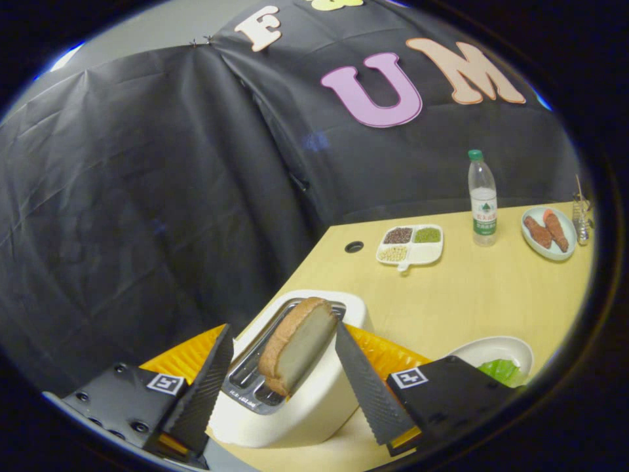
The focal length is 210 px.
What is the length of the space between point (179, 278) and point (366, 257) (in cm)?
52.7

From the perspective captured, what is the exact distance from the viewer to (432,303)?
33.8 centimetres

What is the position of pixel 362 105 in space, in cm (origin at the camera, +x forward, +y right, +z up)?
(64.9, 19.8, 55.8)

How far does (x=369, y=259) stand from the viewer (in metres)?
0.54

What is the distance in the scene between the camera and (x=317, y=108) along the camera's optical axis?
73.2cm

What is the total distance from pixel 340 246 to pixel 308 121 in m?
0.60

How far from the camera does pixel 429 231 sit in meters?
0.52

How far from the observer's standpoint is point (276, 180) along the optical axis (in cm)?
81.9

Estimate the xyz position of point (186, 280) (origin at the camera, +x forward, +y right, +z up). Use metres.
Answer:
(0.534, -0.370, -0.149)

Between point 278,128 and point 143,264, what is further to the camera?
point 278,128

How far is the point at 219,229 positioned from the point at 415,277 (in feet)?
1.91

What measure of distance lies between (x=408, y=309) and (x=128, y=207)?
711 mm

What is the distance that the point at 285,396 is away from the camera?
0.12m

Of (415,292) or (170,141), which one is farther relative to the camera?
(170,141)

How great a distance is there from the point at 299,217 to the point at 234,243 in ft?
1.02

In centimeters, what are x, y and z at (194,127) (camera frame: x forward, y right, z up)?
(57.1, -39.9, 44.3)

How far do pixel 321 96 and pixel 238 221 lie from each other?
0.66 metres

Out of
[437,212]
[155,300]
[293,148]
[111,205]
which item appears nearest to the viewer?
[111,205]

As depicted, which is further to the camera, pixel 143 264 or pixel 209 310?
pixel 209 310

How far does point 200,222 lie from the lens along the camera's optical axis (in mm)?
592

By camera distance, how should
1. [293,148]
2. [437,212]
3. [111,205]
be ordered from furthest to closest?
[293,148] → [437,212] → [111,205]

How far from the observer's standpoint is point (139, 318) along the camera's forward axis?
392 mm

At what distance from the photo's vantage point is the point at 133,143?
1.310 feet
